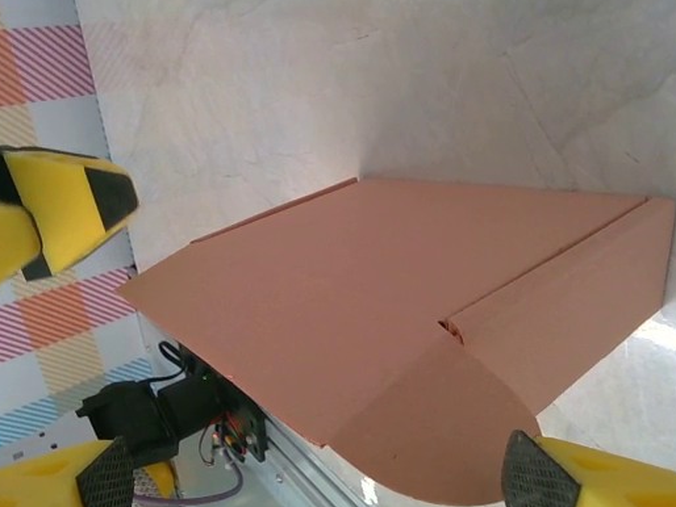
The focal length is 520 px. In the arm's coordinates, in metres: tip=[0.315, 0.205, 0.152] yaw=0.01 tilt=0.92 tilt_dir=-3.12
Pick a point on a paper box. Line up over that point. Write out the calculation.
Paper box: pixel (404, 321)
Going straight down, the gripper lands at: (400, 415)
Gap right in the picture ≈ -0.022 m
Gap up in the picture ≈ 0.002 m
Picture right, in the arm's axes = (cos(yaw), sin(yaw)) = (cos(0.01), sin(0.01)) = (1.000, 0.010)
Picture up, in the arm's axes = (-sin(yaw), cos(yaw)) = (-0.010, 1.000)
Move = gap right * picture right + gap up * picture up = -0.022 * (1.000, 0.010) + 0.002 * (-0.010, 1.000) = (-0.022, 0.002) m
New position = tip + move = (0.315, 0.205) + (-0.022, 0.002) = (0.293, 0.207) m
Distance to move = sqrt((-0.022)^2 + 0.002^2) = 0.022 m
Lined up before the move (within 0.02 m)? 0.022 >= 0.02, so no
